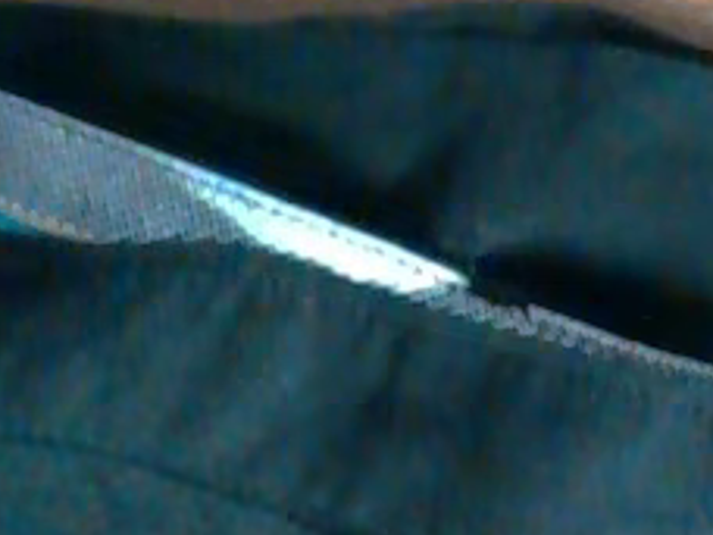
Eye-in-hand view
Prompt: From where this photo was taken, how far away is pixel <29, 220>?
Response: Approx. 19.8 cm.

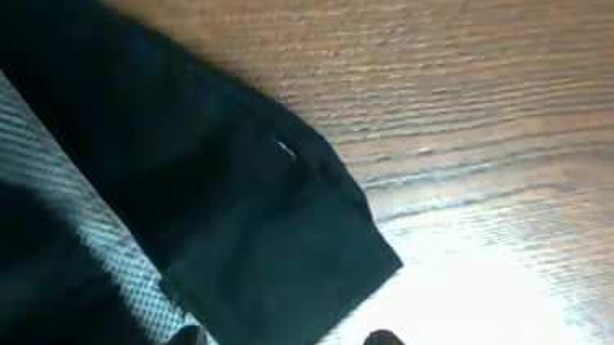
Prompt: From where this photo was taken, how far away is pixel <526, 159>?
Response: Approx. 18.7 cm.

